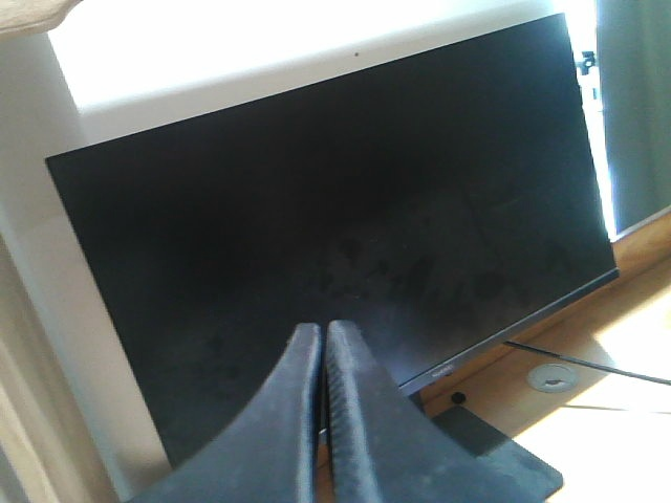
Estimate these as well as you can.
Depth to the spot at pixel [161, 66], please. In cm, please. 54.3 centimetres.
Depth to the spot at pixel [538, 332], please. In cm, please. 80.2 centimetres.
Depth to the spot at pixel [152, 166], please. In cm, please. 43.3 centimetres.
Depth to the spot at pixel [412, 383], please. In cm, please. 54.1 centimetres.
Depth to the spot at pixel [184, 42], please. In cm, please. 55.9 centimetres.
Depth to the spot at pixel [212, 387], please. In cm, please. 46.6 centimetres.
